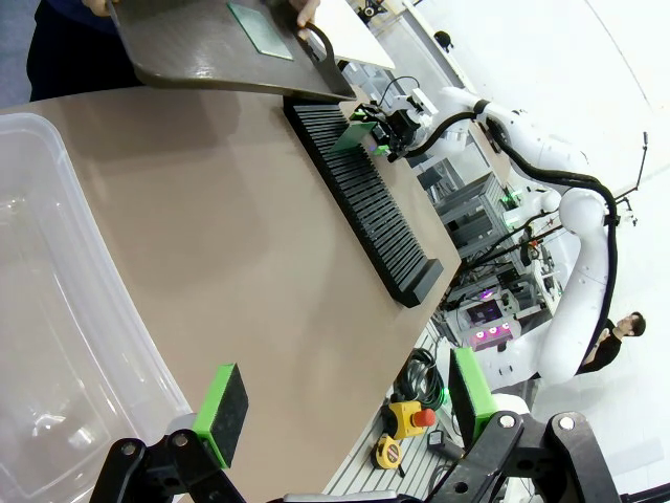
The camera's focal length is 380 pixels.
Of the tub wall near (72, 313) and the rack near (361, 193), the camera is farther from the rack.
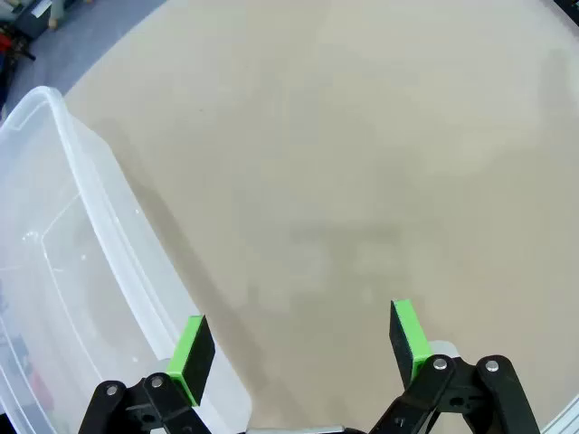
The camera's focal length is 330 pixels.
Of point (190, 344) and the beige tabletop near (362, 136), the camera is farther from the beige tabletop near (362, 136).
